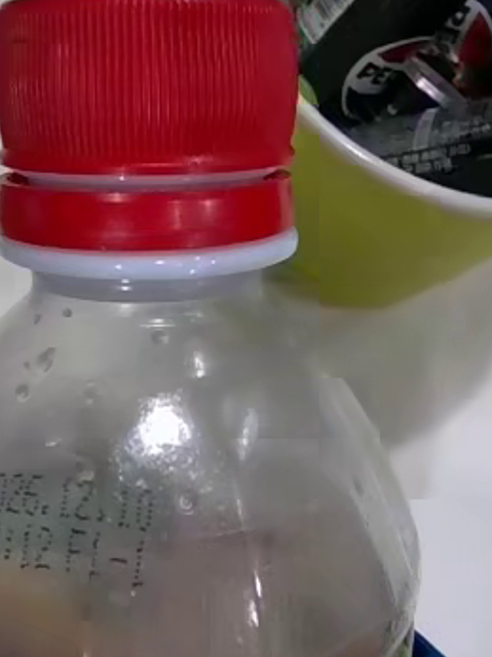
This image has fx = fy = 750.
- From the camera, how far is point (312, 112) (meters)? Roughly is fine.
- The image puts point (312, 112) at a depth of 0.26 metres.
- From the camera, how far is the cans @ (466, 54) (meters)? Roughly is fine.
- The image puts the cans @ (466, 54) at a depth of 0.38 metres.
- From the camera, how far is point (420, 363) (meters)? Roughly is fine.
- The image puts point (420, 363) at a depth of 0.48 metres.
